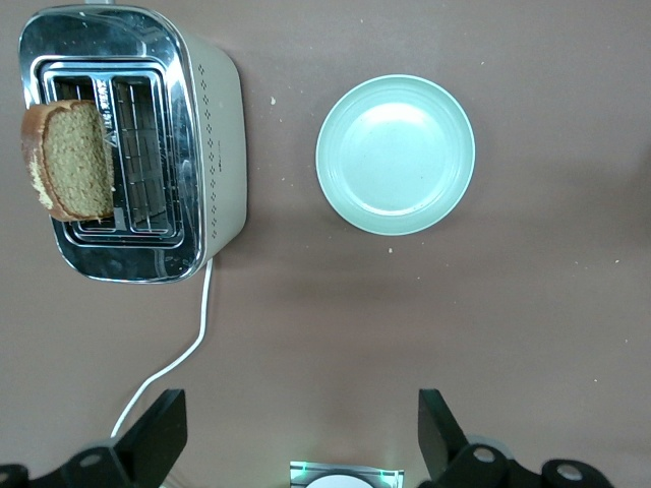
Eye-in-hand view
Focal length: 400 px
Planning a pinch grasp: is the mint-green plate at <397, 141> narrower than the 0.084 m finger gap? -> nope
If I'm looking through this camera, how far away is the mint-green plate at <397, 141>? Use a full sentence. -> The mint-green plate at <397, 141> lies at roughly 50.4 cm from the camera.
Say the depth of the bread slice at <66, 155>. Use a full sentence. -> The bread slice at <66, 155> has a depth from the camera of 33.3 cm.
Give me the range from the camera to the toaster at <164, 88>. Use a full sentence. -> From the viewpoint of this photo, the toaster at <164, 88> is 33.5 cm away.
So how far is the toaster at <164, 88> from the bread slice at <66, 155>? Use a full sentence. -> The real-world distance between the toaster at <164, 88> and the bread slice at <66, 155> is approximately 10.1 cm.
